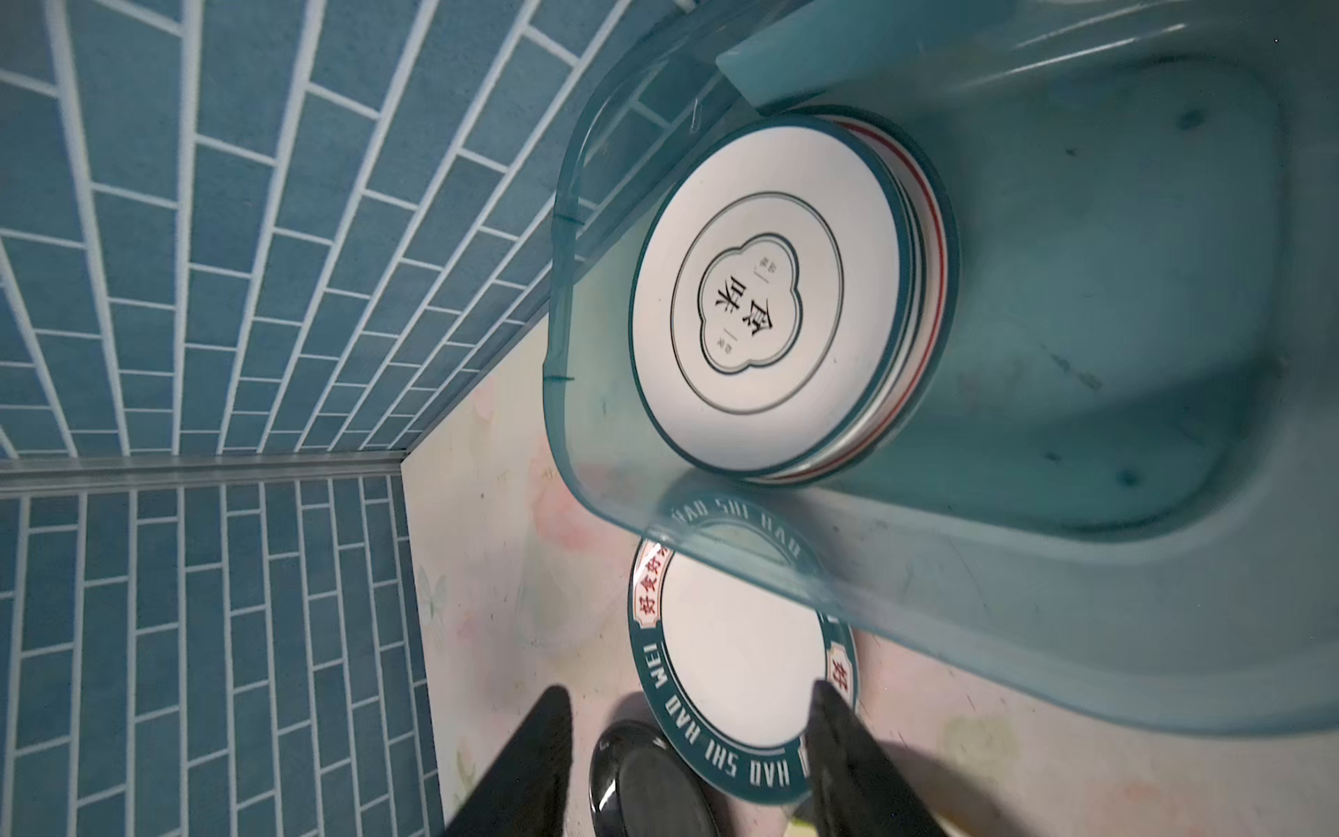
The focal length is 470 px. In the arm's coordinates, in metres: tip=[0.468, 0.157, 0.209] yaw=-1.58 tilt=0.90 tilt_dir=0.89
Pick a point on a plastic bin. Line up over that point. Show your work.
Plastic bin: at (1085, 533)
Going straight down, the gripper lands at: (948, 557)
Gap right in the image ~ 0.054 m
Gap up in the image ~ 0.016 m
Image right, in the arm's axes = (cos(yaw), sin(yaw)) = (cos(-1.58), sin(-1.58)) = (-0.009, -1.000)
Image up, in the arm's axes = (-sin(yaw), cos(yaw)) = (1.000, -0.009)
Move = gap right * image right + gap up * image up = 0.054 * (-0.009, -1.000) + 0.016 * (1.000, -0.009) = (0.016, -0.054) m
Target = tip + move = (0.468, 0.157) + (0.016, -0.054) = (0.484, 0.103) m
Distance to move = sqrt(0.016**2 + (-0.054)**2) = 0.056 m
Lined up before moving (within 0.02 m)? 0.056 >= 0.02, so no
